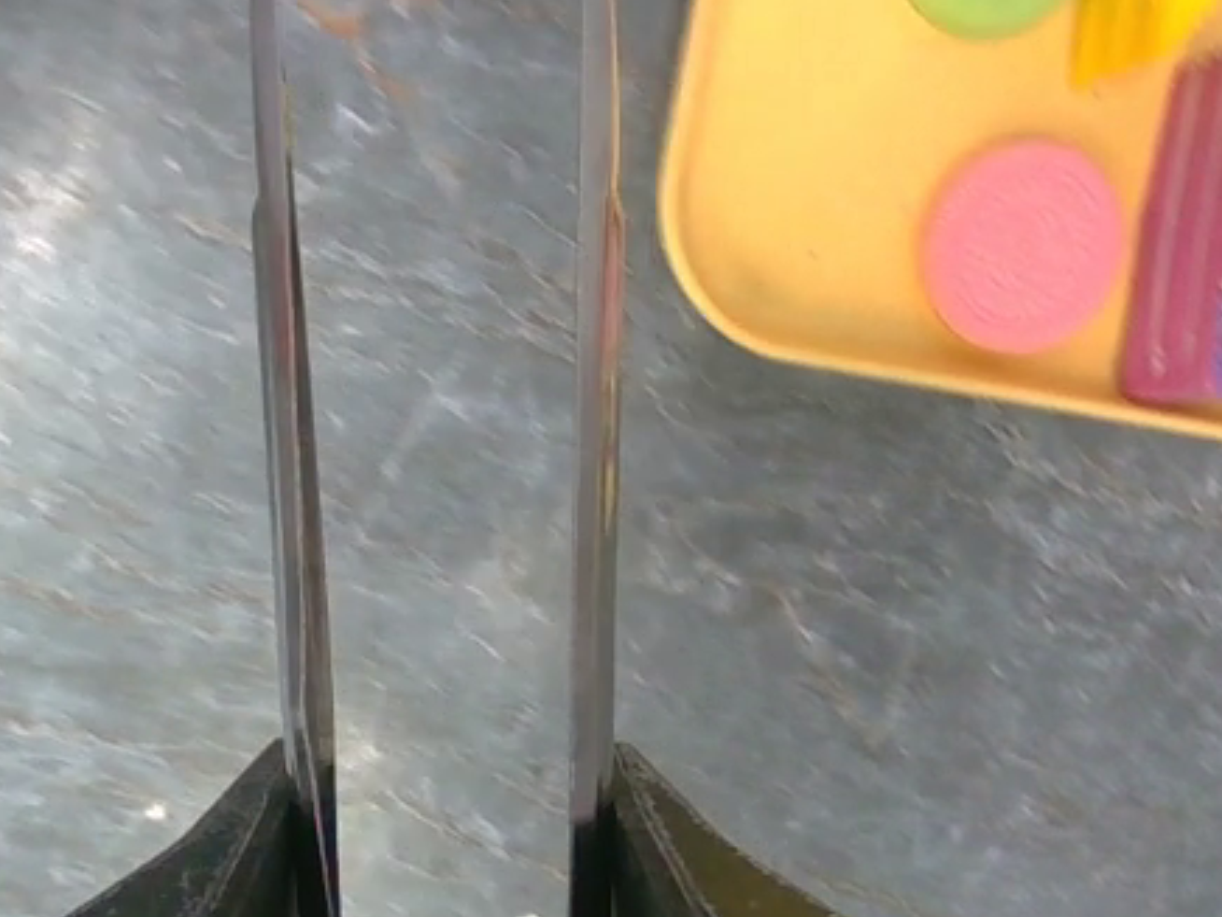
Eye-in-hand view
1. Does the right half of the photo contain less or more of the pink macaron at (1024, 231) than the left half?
More.
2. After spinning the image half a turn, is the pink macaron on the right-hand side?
No.
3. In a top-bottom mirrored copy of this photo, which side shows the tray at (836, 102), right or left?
Right.
